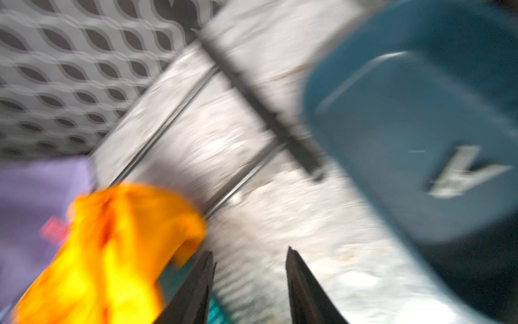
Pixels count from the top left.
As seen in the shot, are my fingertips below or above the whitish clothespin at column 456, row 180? below
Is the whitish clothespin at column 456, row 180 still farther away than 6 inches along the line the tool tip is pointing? no
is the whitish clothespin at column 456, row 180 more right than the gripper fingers yes
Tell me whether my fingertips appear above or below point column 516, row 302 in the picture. above
